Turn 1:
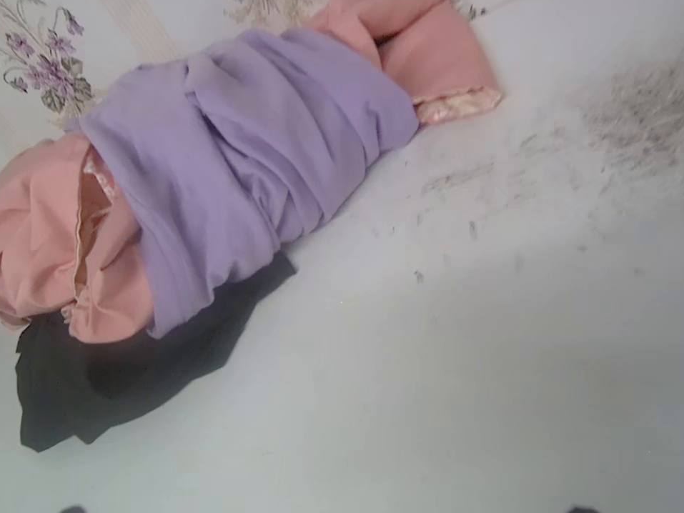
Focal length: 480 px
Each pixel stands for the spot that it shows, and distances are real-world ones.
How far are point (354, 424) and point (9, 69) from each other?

48.3 centimeters

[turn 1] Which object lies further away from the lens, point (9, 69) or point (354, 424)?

Point (9, 69)

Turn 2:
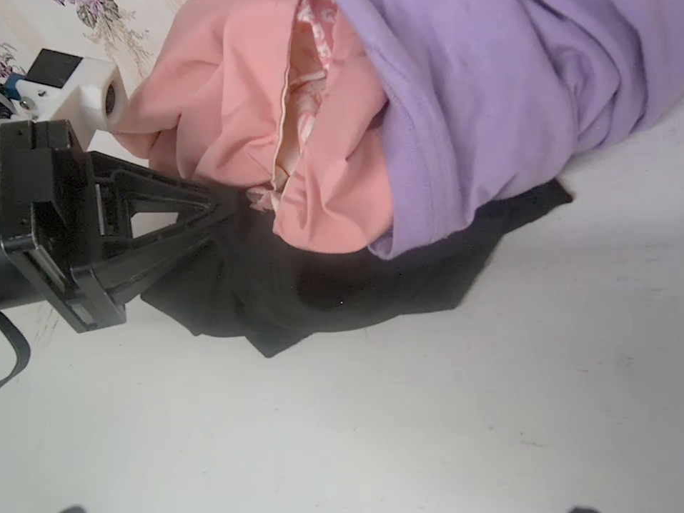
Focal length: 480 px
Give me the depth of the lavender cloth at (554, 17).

19.9 centimeters

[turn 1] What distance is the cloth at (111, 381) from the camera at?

28.6 centimeters

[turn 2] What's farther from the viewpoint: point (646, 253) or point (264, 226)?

Point (264, 226)

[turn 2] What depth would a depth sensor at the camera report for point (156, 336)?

35.1 centimeters

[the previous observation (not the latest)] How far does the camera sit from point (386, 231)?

30.9 centimeters

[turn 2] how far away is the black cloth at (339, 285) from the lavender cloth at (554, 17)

14.2 centimeters

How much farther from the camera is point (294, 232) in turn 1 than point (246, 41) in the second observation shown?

5.0 centimeters

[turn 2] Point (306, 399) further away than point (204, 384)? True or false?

False

